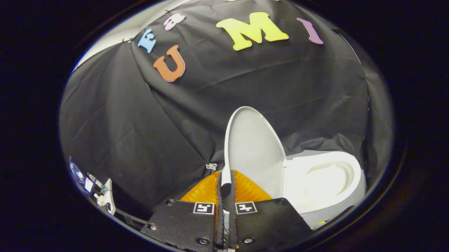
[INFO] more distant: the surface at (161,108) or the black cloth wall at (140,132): The surface at (161,108)
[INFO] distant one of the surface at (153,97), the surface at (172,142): The surface at (172,142)
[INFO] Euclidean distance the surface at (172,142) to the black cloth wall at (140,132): 33 cm
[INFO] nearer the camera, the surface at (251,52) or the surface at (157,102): The surface at (251,52)
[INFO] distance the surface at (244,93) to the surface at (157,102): 74 cm
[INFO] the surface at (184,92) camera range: 85 cm
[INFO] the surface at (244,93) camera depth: 78 cm
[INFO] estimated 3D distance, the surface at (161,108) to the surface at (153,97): 14 cm
